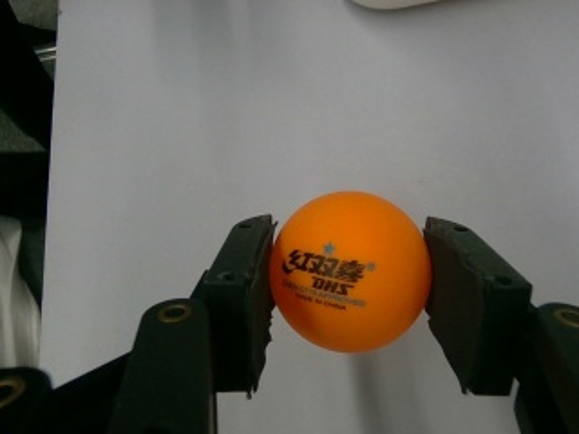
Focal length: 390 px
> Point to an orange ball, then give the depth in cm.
column 348, row 270, 6.9 centimeters
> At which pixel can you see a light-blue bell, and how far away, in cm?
I can't find the light-blue bell in this picture.
